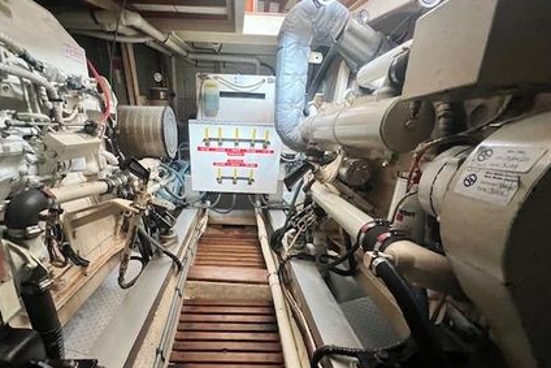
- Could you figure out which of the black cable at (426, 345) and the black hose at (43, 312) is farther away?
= black hose
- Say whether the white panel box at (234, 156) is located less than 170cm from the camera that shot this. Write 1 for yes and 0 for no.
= 0
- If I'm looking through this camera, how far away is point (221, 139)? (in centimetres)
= 240.8
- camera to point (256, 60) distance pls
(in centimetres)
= 333.8
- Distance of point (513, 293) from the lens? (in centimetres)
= 59.7
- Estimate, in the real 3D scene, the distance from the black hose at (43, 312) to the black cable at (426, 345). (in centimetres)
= 92.8
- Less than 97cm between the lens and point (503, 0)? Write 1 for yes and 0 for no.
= 1
